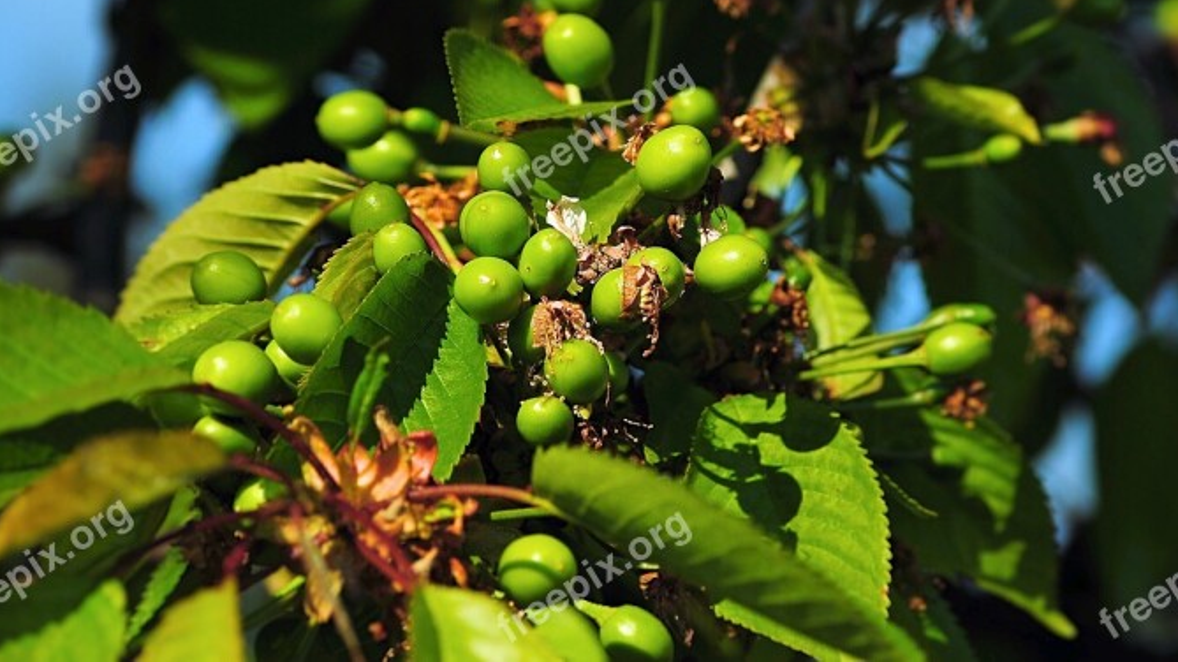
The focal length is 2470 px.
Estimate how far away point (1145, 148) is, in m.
0.485
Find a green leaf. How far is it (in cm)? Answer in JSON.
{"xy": [236, 226], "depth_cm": 38.1}
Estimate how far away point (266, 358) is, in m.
0.315
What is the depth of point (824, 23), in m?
0.414
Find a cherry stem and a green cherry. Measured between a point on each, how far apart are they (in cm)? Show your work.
Cherry stem: pixel (268, 425), depth ≈ 29.7 cm
Green cherry: pixel (236, 374), depth ≈ 31.0 cm
Gap in the image plane ≈ 0.8 cm
Depth gap = 31.0 - 29.7 = 1.3 cm
Total distance = √(gap in the image plane² + depth gap²) = √(0.8² + 1.3²) = 1.5 cm
